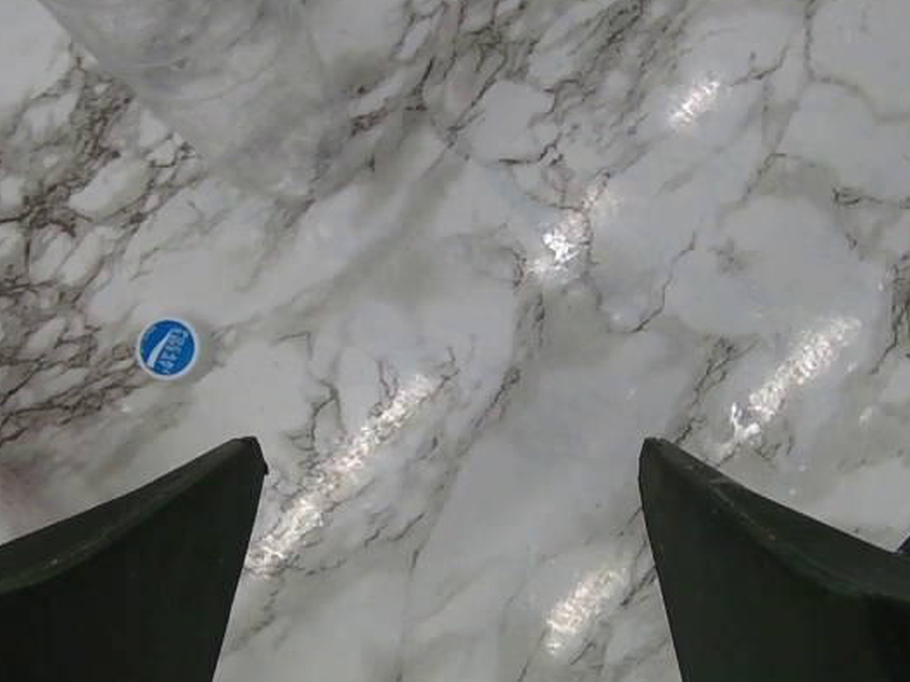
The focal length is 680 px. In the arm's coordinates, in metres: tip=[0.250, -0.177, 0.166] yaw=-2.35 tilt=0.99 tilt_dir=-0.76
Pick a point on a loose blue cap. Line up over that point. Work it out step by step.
Loose blue cap: pixel (168, 346)
Spot straight below the gripper: (474, 452)
Offset right in the image ≈ -0.132 m
Offset up in the image ≈ 0.045 m
Image right, in the arm's axes = (cos(yaw), sin(yaw)) = (cos(-2.35), sin(-2.35)) = (-0.703, -0.711)
Image up, in the arm's axes = (-sin(yaw), cos(yaw)) = (0.711, -0.703)
Move = offset right × image right + offset up × image up = -0.132 × (-0.703, -0.711) + 0.045 × (0.711, -0.703) = (0.125, 0.062) m
Target = tip + move = (0.250, -0.177) + (0.125, 0.062) = (0.375, -0.115) m
Distance to move = √(0.125² + 0.062²) = 0.140 m
Lined up to begin with (within 0.02 m)? 0.140 ≥ 0.02, so no
